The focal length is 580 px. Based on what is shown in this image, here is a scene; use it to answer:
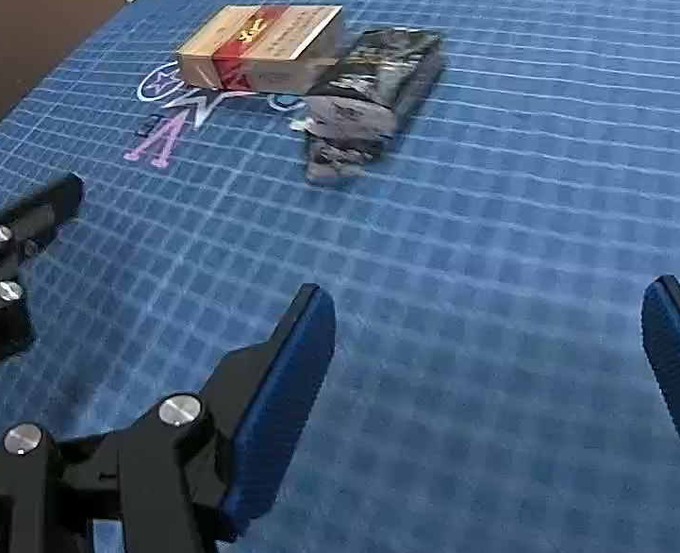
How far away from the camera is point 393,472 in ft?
0.537

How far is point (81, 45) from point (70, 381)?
1.098 feet

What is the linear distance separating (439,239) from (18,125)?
13.53 inches

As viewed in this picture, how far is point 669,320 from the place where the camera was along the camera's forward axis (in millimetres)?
93

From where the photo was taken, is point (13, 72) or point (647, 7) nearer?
point (647, 7)

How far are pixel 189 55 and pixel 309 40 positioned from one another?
0.250 ft

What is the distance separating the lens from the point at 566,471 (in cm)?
14.7

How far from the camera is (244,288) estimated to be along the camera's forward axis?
0.222 meters

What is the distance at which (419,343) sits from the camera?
0.186 meters

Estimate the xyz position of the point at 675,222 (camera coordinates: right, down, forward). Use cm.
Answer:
(11.8, -1.6, 17.9)

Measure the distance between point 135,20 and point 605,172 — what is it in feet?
1.312

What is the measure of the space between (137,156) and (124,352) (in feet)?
0.409

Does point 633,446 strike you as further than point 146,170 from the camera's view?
No

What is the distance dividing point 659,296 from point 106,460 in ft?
0.336

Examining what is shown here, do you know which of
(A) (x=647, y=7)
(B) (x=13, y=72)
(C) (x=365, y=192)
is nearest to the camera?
(C) (x=365, y=192)

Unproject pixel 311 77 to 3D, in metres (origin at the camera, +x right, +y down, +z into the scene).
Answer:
(-0.017, -0.098, 0.279)

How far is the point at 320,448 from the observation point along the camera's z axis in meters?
0.175

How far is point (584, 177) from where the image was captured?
20.4 cm

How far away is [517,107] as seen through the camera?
23.8 cm

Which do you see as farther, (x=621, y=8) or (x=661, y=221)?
(x=621, y=8)

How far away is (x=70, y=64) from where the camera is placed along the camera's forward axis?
418 mm

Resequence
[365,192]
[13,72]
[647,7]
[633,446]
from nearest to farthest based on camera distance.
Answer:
[633,446] → [365,192] → [647,7] → [13,72]

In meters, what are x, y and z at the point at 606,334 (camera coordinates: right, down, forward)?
(0.081, 0.021, 0.166)
